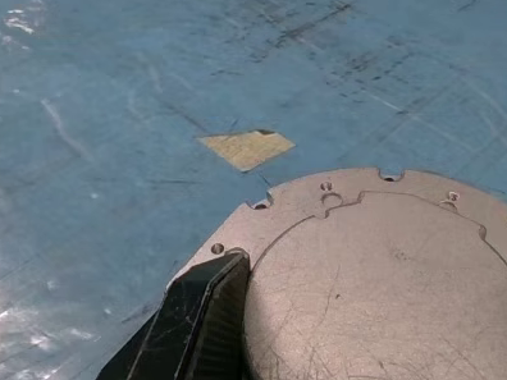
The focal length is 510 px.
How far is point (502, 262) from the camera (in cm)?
10.4
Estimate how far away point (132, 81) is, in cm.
21.9
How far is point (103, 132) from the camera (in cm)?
19.6
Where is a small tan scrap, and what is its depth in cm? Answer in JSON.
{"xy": [246, 147], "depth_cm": 19.1}
